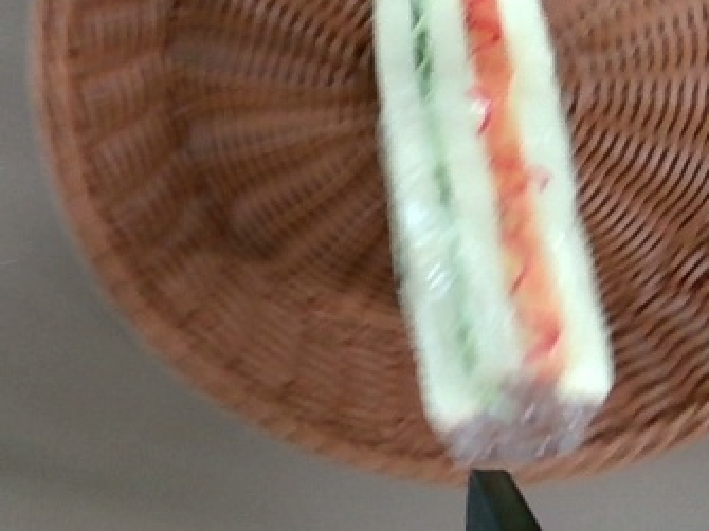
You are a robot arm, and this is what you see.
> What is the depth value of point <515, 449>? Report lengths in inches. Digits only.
9.1
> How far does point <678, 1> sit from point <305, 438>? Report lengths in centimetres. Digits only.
20.7
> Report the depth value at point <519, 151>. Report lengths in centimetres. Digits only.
23.3
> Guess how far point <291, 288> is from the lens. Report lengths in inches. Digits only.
13.2
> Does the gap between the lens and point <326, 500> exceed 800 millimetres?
no
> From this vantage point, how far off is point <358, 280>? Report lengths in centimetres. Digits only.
33.4
